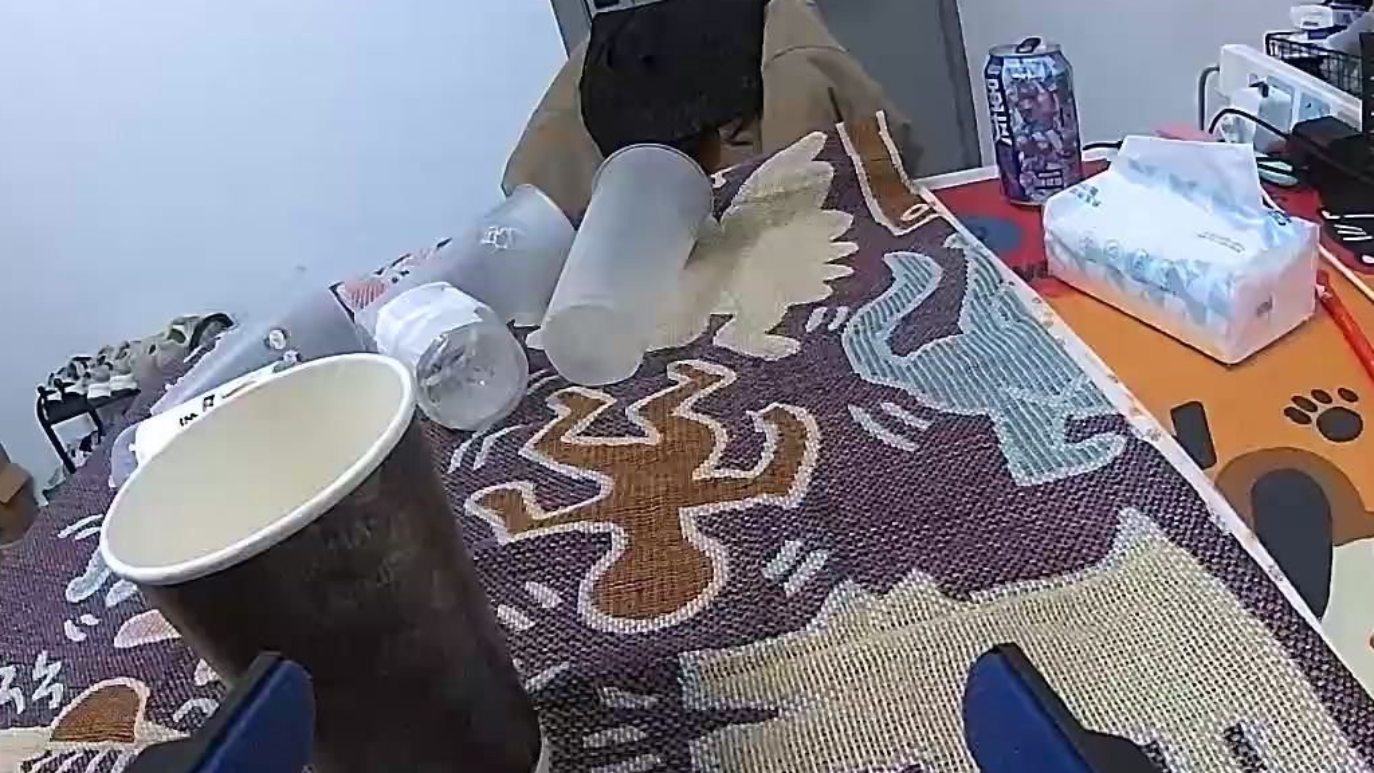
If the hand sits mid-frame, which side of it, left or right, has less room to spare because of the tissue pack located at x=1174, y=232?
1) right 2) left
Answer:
1
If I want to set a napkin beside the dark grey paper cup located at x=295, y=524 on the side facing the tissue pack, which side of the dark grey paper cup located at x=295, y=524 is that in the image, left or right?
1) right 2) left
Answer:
1
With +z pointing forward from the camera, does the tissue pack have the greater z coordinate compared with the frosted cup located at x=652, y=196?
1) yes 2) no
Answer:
2
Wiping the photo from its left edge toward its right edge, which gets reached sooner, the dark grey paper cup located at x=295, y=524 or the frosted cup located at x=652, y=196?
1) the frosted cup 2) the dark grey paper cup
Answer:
2
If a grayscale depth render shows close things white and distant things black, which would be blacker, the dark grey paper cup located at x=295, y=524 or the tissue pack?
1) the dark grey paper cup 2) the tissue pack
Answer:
2
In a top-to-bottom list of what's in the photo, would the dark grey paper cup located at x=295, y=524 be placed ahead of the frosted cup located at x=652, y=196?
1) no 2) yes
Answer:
1
